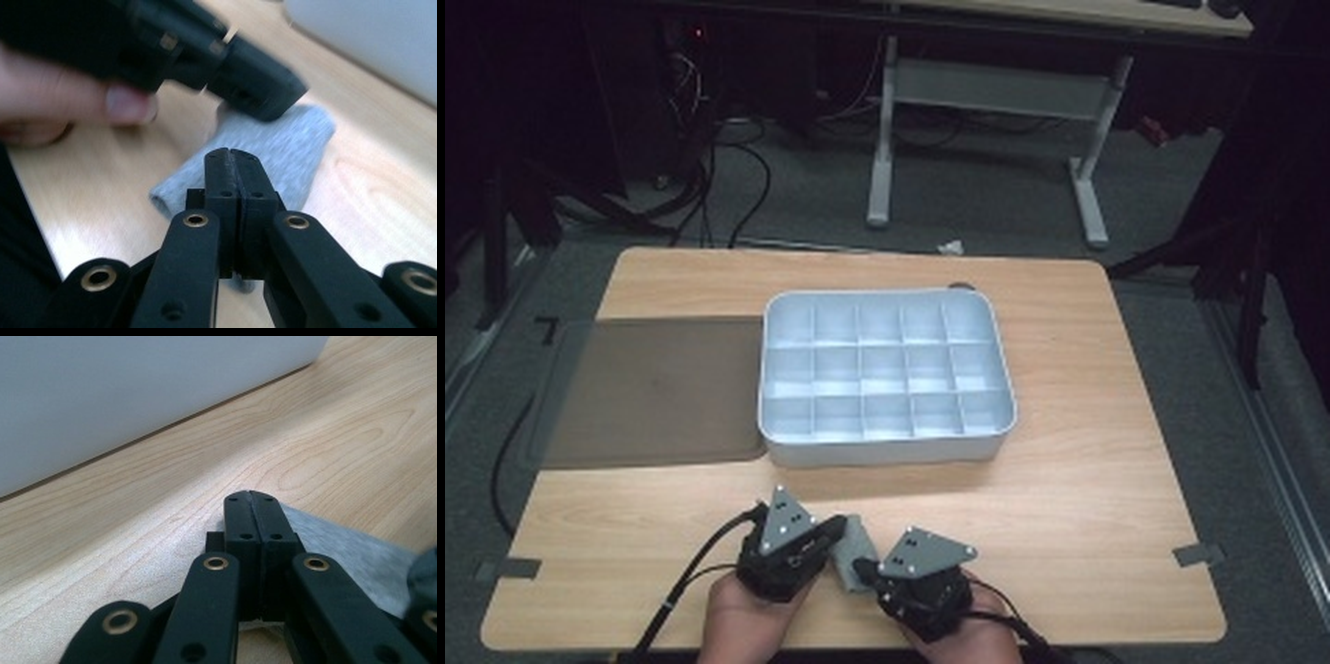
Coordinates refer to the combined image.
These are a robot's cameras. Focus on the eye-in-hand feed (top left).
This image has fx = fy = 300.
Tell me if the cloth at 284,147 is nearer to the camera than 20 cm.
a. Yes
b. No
a.
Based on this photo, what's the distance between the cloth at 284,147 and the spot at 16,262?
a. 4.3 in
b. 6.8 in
b.
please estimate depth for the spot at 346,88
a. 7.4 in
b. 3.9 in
a.
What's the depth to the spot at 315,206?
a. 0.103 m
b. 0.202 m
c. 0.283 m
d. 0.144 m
d.
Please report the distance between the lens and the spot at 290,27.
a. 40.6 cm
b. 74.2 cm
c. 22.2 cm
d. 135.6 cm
c.
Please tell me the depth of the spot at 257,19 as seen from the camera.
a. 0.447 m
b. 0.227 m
b.
